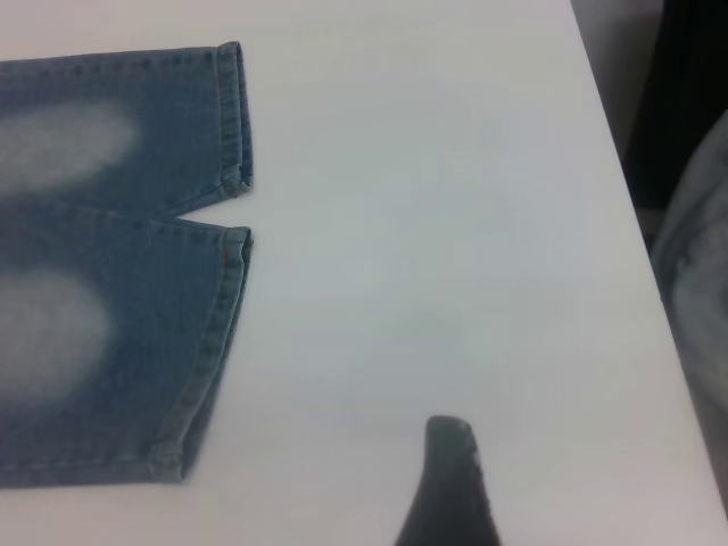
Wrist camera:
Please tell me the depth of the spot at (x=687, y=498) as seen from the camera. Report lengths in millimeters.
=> roughly 387 millimeters
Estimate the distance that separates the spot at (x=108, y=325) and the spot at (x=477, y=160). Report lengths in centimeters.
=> roughly 29.4 centimeters
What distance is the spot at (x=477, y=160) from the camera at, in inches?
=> roughly 20.9 inches
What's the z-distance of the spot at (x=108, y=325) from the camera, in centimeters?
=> roughly 47.7 centimeters
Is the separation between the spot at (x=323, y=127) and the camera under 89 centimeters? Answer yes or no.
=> yes
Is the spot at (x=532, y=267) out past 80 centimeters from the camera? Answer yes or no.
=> no
